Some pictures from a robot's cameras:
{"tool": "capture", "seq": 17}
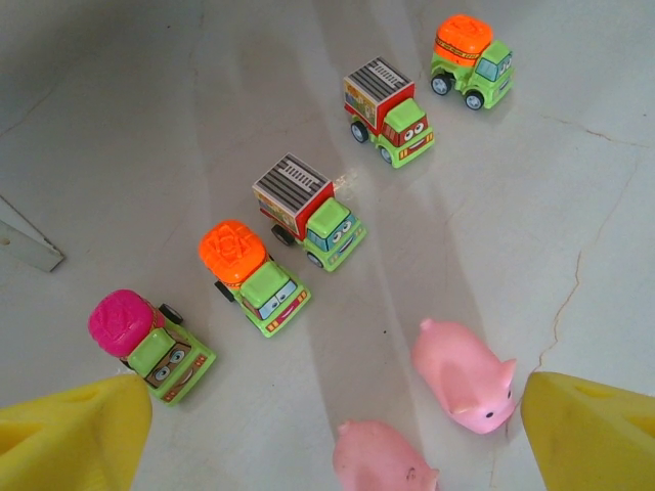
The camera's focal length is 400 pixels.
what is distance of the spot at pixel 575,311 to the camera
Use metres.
0.184

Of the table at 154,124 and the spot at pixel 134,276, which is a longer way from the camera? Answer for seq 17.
table at 154,124

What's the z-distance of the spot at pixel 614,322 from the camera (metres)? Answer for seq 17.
0.180

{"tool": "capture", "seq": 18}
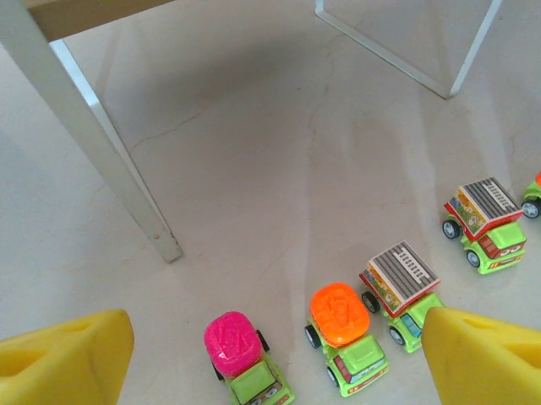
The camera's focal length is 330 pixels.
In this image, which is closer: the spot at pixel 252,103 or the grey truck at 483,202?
grey truck at 483,202

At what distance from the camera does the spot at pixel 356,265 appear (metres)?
0.218

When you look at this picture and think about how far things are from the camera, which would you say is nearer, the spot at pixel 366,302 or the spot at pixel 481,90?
spot at pixel 366,302

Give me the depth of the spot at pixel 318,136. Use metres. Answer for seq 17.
0.246

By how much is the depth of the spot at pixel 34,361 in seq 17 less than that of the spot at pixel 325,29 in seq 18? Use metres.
0.186

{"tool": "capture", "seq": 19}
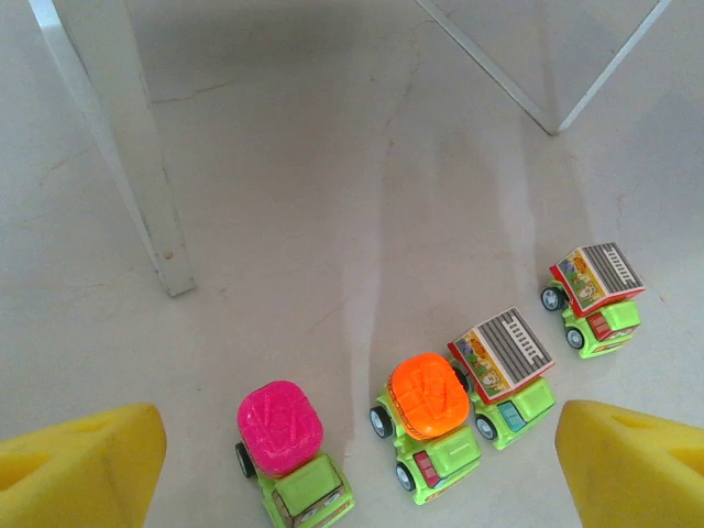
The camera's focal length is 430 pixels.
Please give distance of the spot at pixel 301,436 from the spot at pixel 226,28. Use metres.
0.280

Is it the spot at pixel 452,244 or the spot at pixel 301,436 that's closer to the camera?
spot at pixel 301,436

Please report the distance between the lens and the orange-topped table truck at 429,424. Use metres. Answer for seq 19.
0.154

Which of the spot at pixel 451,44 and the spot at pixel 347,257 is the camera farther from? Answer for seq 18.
spot at pixel 451,44

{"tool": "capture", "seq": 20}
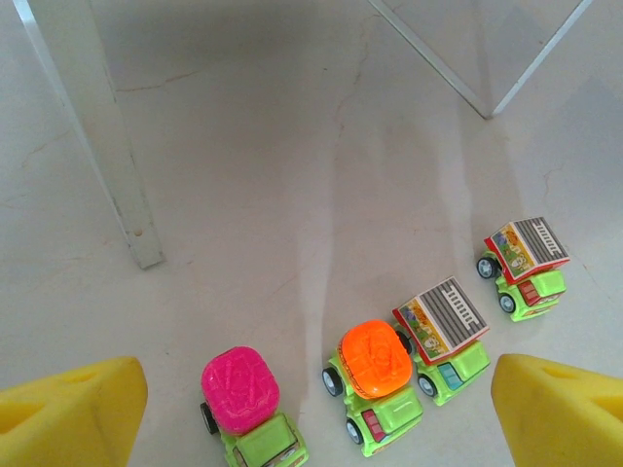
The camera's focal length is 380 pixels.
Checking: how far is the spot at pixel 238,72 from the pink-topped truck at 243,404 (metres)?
0.227

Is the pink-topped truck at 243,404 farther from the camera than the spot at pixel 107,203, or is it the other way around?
spot at pixel 107,203

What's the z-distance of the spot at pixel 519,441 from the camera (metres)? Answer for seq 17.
0.164

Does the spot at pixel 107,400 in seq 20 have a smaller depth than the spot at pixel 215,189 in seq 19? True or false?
True.

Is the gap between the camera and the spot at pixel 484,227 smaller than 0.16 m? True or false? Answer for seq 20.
False.

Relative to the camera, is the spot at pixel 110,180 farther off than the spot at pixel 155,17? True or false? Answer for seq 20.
False.

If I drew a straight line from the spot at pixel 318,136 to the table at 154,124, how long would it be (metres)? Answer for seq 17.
0.112

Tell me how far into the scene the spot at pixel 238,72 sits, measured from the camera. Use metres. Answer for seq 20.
0.276

